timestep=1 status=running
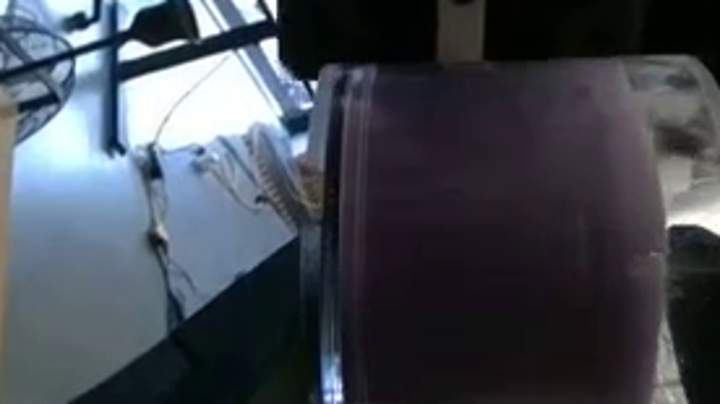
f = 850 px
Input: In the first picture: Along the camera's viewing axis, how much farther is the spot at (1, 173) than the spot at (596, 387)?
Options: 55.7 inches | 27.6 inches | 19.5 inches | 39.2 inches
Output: 19.5 inches
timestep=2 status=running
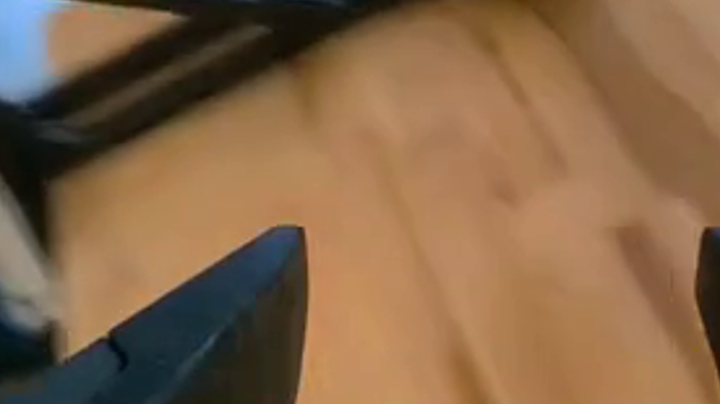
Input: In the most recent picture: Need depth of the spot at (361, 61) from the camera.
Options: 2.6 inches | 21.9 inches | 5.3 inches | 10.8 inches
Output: 21.9 inches
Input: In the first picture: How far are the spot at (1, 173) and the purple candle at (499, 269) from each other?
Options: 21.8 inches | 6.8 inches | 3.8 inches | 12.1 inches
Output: 21.8 inches
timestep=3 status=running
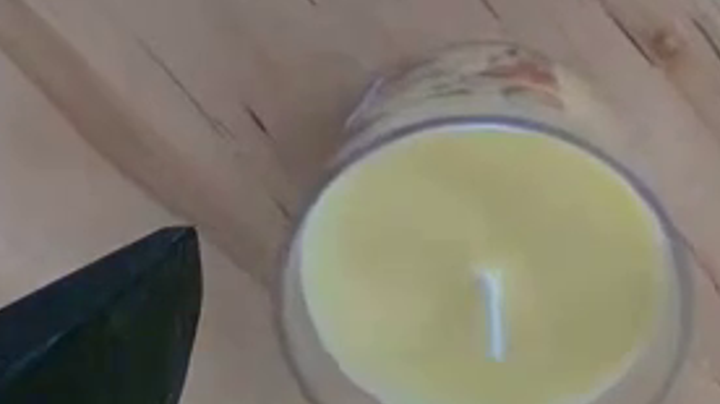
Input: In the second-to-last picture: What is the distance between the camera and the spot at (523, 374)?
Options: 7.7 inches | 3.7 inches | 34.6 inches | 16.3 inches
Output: 16.3 inches
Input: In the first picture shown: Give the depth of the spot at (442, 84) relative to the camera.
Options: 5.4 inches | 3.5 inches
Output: 3.5 inches
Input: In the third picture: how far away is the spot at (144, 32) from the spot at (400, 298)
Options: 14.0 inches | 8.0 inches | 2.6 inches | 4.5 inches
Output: 2.6 inches
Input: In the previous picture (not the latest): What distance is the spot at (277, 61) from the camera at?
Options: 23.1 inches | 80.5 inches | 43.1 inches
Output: 23.1 inches
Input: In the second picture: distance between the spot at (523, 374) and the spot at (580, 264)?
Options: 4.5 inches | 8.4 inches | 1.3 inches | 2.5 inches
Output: 2.5 inches
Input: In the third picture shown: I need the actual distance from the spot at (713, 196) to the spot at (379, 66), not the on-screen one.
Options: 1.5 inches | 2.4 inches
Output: 2.4 inches
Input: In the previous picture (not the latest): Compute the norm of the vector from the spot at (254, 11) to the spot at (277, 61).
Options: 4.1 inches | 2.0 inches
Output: 2.0 inches
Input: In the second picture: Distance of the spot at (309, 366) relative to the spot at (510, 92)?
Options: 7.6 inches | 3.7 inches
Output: 7.6 inches
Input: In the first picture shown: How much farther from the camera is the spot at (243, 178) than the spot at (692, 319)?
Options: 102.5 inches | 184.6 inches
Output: 184.6 inches
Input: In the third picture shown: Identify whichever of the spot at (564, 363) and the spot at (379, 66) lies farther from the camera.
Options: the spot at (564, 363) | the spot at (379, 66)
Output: the spot at (379, 66)
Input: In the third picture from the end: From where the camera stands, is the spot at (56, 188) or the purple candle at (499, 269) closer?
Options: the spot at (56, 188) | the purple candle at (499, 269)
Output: the purple candle at (499, 269)
